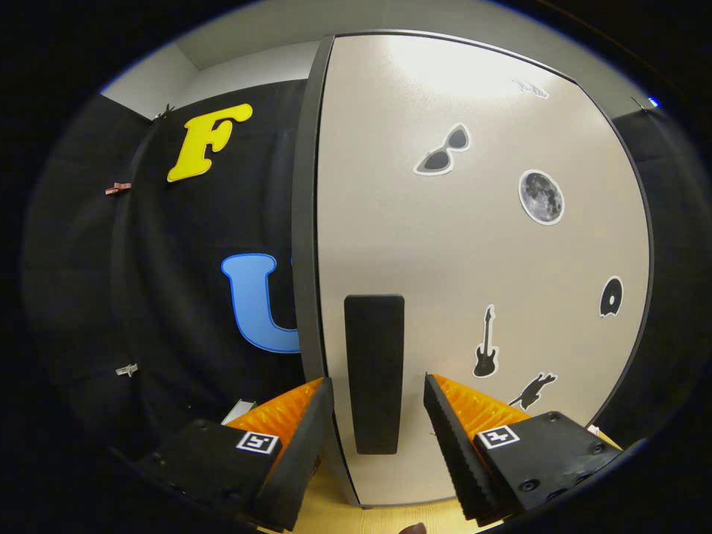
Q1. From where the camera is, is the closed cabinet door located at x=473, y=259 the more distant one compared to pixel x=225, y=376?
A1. nope

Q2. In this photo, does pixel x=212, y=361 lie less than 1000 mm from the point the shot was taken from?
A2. yep

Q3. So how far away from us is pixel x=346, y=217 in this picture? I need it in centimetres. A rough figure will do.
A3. 15

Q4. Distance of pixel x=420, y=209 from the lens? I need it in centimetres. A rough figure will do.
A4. 14

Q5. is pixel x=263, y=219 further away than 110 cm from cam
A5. nope

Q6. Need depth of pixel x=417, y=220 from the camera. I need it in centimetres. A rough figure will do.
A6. 14

